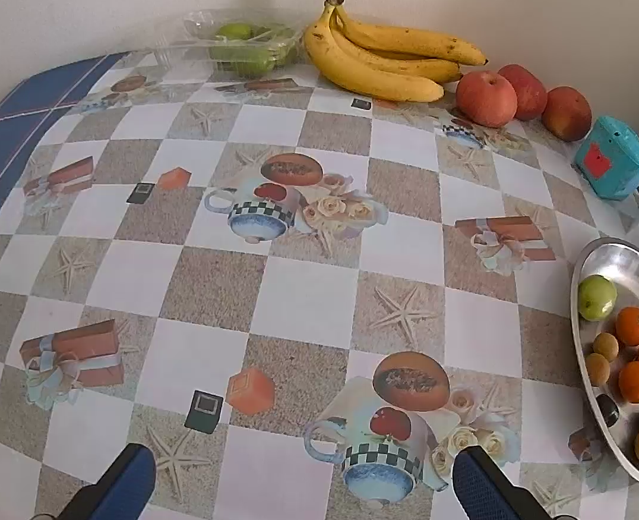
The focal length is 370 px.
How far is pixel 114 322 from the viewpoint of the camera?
232 mm

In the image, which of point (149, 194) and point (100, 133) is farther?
point (100, 133)

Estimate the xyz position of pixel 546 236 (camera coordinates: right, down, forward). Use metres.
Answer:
(0.219, -0.034, 0.308)

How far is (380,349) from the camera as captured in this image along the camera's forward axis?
236 mm

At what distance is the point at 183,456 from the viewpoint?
0.187 m

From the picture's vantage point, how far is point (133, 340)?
0.741ft

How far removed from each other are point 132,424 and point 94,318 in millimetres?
88

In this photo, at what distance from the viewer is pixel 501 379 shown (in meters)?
0.230

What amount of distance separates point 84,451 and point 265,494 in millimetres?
127

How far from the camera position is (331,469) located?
0.190m

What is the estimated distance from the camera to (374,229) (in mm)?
289

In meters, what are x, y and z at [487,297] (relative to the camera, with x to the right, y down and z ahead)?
(0.132, 0.024, 0.265)

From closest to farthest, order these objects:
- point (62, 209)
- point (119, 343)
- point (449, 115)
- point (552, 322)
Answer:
point (119, 343)
point (552, 322)
point (62, 209)
point (449, 115)

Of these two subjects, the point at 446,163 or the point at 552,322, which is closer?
the point at 552,322

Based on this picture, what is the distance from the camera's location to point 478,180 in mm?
334

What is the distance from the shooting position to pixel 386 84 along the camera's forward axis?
375mm

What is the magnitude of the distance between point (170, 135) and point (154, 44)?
0.609ft

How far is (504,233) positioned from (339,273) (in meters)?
0.162

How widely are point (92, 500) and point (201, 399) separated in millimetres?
152

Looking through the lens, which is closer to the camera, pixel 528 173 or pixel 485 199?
pixel 485 199

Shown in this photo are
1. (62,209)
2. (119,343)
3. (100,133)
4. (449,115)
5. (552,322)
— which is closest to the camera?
(119,343)

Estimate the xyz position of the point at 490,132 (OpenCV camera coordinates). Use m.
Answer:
(0.202, -0.163, 0.388)

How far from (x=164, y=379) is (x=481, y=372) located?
21.8 centimetres
